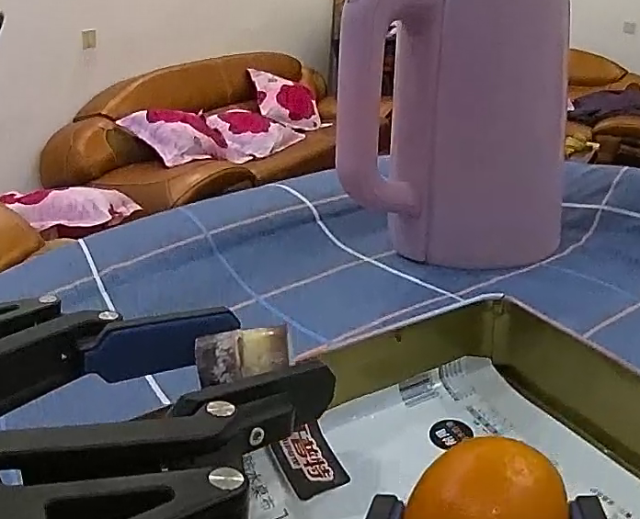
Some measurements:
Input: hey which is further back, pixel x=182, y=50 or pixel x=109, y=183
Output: pixel x=182, y=50
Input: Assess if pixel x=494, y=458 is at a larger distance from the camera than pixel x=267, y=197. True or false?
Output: False
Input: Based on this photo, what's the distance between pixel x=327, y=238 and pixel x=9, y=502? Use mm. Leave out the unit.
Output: 376
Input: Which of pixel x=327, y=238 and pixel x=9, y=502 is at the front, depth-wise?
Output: pixel x=9, y=502
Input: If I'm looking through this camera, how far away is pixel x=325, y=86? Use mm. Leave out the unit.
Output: 4069
